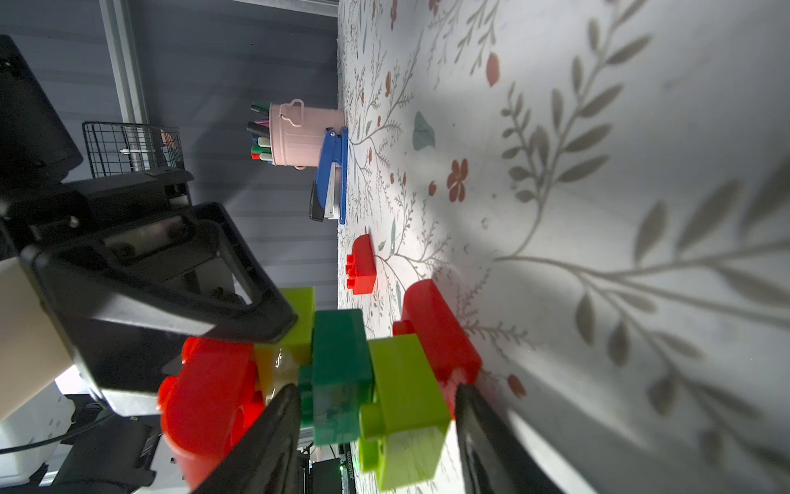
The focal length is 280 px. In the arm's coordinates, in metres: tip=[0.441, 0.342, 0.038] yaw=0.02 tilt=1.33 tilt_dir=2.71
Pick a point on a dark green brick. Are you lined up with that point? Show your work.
Dark green brick: pixel (337, 350)
Where the gripper would land, going straight down: (384, 400)
Offset right in the image: about -0.005 m
Offset up in the image: about 0.016 m
Image right, in the arm's axes = (cos(yaw), sin(yaw)) = (cos(0.02), sin(0.02)) = (1.000, 0.020)
Image up, in the arm's axes = (-sin(yaw), cos(yaw)) = (-0.020, 1.000)
Move = offset right * image right + offset up * image up = -0.005 * (1.000, 0.020) + 0.016 * (-0.020, 1.000) = (-0.005, 0.016) m
Goal = tip + move = (0.441, 0.342) + (-0.005, 0.016) = (0.436, 0.358) m
Distance to move = sqrt((-0.005)^2 + 0.016^2) = 0.017 m
Lined up (within 0.02 m)? 0.017 < 0.02, so yes
